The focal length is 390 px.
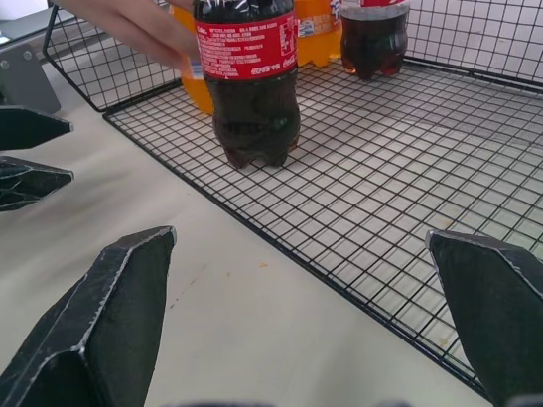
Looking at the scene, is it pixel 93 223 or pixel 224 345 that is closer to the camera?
pixel 224 345

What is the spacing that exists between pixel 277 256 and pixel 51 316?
17.0cm

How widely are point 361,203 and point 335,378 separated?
0.119 metres

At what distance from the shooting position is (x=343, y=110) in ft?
1.146

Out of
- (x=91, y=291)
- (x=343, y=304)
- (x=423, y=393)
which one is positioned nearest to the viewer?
(x=91, y=291)

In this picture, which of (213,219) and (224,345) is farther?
(213,219)

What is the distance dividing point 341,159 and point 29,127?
219 mm

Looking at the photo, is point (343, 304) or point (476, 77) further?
point (476, 77)

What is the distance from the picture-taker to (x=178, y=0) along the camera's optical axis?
10.39 inches

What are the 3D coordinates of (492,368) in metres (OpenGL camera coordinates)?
(0.043, -0.032, -0.077)

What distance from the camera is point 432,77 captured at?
0.377m

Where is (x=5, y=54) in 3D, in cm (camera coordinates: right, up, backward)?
(-24.8, 13.9, -36.2)

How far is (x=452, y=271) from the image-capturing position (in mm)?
93

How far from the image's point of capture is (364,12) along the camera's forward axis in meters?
0.339

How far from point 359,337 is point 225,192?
14.0 cm

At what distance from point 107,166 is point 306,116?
17.4cm

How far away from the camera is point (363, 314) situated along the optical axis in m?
0.192

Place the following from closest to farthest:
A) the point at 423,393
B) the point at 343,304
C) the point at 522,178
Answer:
the point at 423,393 < the point at 343,304 < the point at 522,178

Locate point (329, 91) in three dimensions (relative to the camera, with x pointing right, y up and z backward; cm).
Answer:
(5.6, 10.8, -38.0)

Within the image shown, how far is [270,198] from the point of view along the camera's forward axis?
0.883 ft

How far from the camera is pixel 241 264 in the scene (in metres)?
0.225

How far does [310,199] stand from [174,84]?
0.820 feet

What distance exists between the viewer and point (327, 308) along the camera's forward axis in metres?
0.197
